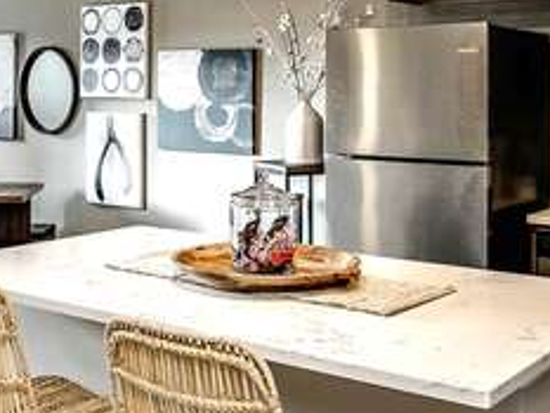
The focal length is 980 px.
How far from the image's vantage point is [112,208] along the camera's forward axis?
6.38m

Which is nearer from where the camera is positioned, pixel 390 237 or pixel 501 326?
pixel 501 326

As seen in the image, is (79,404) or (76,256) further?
(76,256)

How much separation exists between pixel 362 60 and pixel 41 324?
2280 millimetres

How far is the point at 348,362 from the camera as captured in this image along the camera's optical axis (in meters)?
1.77

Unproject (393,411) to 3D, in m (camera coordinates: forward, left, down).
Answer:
(2.04, -0.24, 0.43)

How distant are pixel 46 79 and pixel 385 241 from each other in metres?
3.29

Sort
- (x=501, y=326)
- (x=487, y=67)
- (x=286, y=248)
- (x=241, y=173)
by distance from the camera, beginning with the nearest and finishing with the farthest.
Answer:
(x=501, y=326) → (x=286, y=248) → (x=487, y=67) → (x=241, y=173)

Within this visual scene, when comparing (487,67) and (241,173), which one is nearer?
(487,67)

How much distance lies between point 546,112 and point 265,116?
1.60m

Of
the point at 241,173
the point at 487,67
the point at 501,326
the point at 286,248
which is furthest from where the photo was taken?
the point at 241,173

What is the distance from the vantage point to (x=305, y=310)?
2182 mm

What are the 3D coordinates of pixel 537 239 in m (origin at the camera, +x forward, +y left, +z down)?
(4.17, -1.07, 0.14)

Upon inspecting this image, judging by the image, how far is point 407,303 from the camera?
2234mm

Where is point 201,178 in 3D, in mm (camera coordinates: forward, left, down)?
(5924, 447, -167)

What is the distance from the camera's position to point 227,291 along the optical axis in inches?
92.1

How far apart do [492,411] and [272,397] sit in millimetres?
520

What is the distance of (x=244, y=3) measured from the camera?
18.7 ft

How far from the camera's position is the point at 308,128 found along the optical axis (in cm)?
479

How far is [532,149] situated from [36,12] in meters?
3.79

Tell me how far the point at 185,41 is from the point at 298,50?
0.84m

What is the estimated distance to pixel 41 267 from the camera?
263cm

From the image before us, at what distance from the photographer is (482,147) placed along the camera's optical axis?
164 inches
